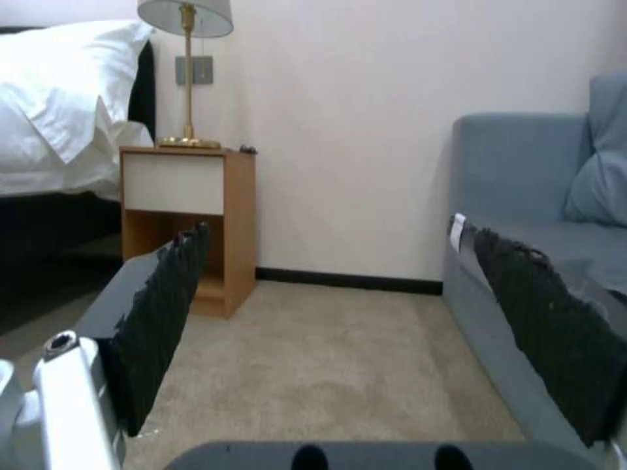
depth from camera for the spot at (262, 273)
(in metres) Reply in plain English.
Somewhere near 1.48 m.
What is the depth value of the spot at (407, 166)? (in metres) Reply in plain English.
1.36 m.
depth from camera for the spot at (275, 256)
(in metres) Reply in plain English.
Close to 1.47 m.
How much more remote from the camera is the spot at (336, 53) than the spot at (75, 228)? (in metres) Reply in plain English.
I'd say 0.32 m.
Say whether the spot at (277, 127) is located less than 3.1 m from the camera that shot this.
yes
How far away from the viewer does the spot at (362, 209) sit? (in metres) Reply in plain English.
It's about 1.40 m away.
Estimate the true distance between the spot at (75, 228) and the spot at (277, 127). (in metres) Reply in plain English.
They're about 0.81 m apart.
